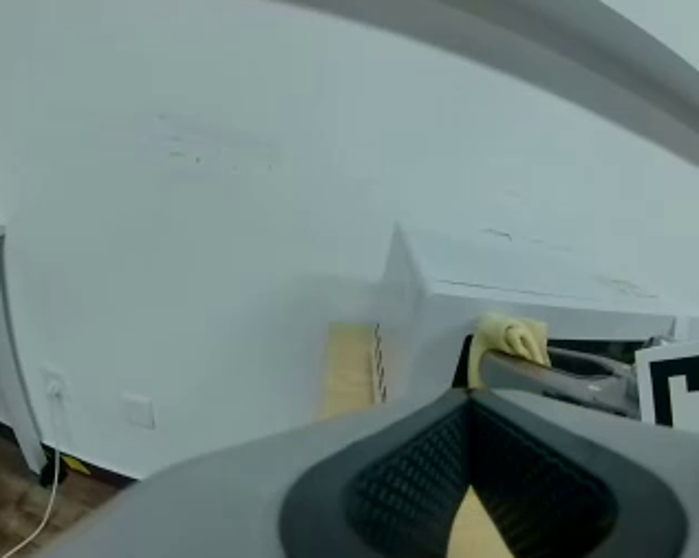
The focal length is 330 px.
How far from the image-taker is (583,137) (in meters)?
0.588

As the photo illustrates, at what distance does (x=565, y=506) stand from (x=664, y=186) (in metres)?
1.014

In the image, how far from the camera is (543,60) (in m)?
0.537

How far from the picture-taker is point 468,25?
1.730 feet

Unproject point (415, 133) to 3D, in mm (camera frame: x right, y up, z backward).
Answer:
(120, 288, -609)

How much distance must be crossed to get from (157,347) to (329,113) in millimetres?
641

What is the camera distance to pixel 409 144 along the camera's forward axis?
617 millimetres

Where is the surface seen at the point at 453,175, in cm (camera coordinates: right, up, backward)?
(20.6, 21.3, -63.4)

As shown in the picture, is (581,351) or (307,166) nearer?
(581,351)

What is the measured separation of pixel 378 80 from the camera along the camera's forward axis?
0.579m

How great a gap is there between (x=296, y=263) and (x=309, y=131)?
0.262 metres

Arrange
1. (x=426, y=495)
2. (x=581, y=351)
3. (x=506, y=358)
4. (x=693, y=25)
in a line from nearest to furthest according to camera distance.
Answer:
(x=426, y=495)
(x=506, y=358)
(x=581, y=351)
(x=693, y=25)

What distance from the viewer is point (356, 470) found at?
0.238ft

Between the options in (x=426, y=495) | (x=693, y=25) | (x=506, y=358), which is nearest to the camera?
(x=426, y=495)

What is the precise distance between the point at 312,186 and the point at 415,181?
0.205 metres

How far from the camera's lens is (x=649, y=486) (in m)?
0.043

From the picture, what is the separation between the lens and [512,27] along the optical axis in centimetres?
51.9

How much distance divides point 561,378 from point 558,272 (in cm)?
26.3

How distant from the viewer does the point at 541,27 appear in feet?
1.672

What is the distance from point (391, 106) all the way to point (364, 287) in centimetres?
37.4

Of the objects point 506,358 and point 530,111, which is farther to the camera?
point 530,111

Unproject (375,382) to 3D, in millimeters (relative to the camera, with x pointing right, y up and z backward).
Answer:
(35, -154, -498)

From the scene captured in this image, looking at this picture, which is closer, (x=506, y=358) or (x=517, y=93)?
(x=506, y=358)
